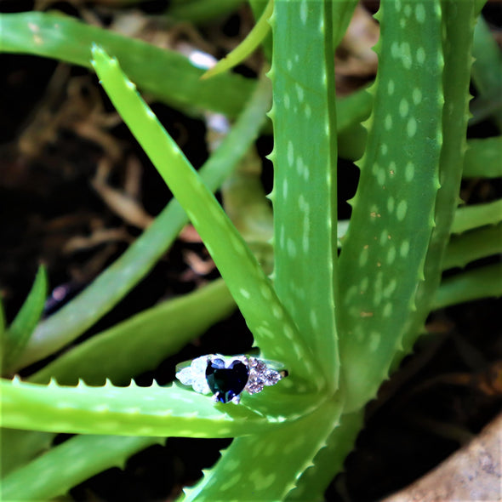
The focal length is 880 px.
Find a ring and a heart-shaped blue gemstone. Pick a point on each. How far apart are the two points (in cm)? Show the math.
Ring: at (228, 375), depth: about 15.1 cm
Heart-shaped blue gemstone: at (226, 379), depth: about 15.1 cm
Gap across the image: about 0.1 cm
Depth gap = 15.1 - 15.1 = 0.0 cm
Straight-line distance = sqrt(gap across the image^2 + depth gap^2) = sqrt(0.1^2 + 0.0^2) = 0.1 cm
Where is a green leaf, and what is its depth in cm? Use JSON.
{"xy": [213, 228], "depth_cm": 15.2}
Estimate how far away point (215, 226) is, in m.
0.152
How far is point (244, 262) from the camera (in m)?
0.155
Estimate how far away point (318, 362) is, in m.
0.165
